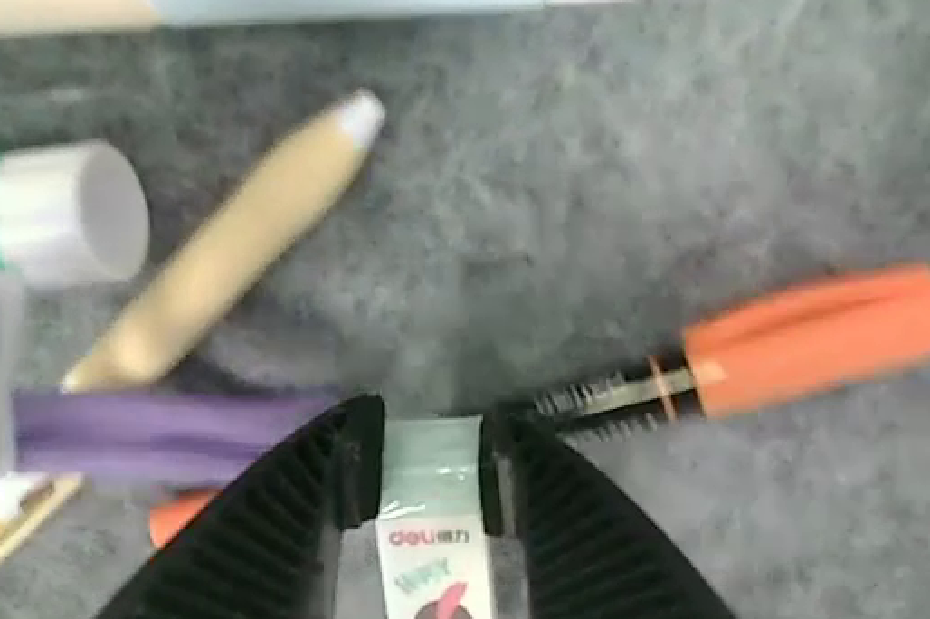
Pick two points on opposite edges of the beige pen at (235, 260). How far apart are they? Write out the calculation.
Real size ≈ 1.2 cm
Edges: (201, 226), (258, 282)
Apparent size = sqrt((258 - 201)^2 + (282 - 226)^2) = 80 px
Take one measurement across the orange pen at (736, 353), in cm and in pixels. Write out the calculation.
Real size ≈ 1.7 cm
Edges: (725, 312), (752, 410)
Apparent size = sqrt((752 - 725)^2 + (410 - 312)^2) = 102 px
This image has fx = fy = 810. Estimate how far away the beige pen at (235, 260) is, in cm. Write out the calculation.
Depth = focal length * real size / apparent size = 810 * 1.2 / 80 = 12.2 cm
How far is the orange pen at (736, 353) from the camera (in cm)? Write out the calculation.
Depth = focal length * real size / apparent size = 810 * 1.7 / 102 = 13.5 cm
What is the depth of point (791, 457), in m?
0.15
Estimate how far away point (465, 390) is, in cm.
14.3
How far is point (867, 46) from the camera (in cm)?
11.7
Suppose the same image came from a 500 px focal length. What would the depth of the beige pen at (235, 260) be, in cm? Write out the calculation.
Depth = focal length * real size / apparent size = 500 * 1.2 / 80 = 7.5 cm
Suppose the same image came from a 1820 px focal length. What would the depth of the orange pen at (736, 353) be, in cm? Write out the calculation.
Depth = focal length * real size / apparent size = 1820 * 1.7 / 102 = 30.3 cm
